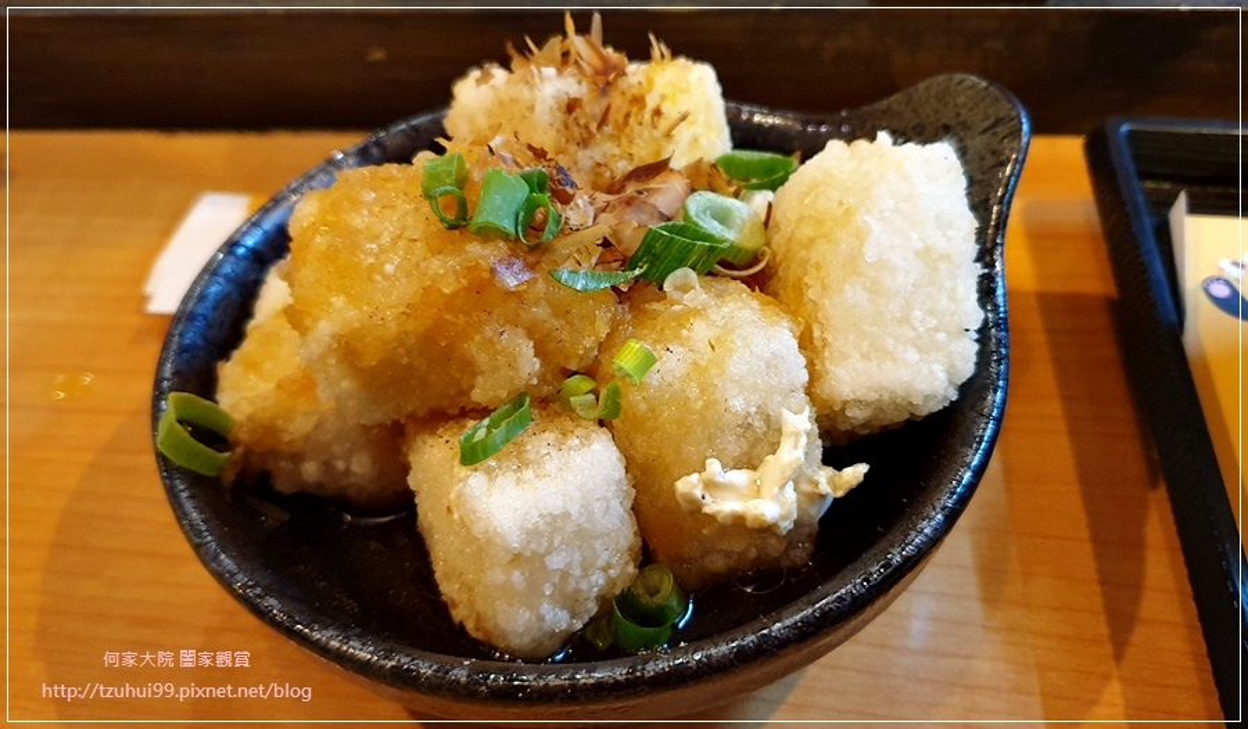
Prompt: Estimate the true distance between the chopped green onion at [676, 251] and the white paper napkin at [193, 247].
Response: 14.3cm

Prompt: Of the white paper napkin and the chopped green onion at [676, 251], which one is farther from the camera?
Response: the white paper napkin

